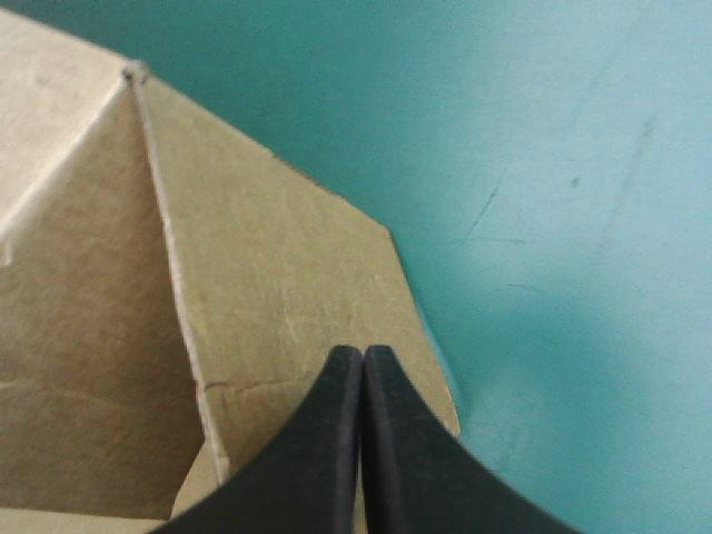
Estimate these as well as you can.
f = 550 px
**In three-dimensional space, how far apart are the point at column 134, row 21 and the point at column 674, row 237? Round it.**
33 cm

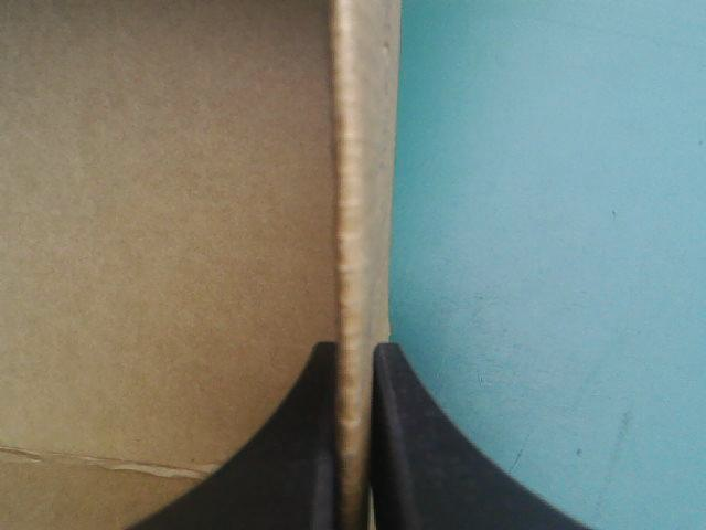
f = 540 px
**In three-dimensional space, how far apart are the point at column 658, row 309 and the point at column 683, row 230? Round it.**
6 cm

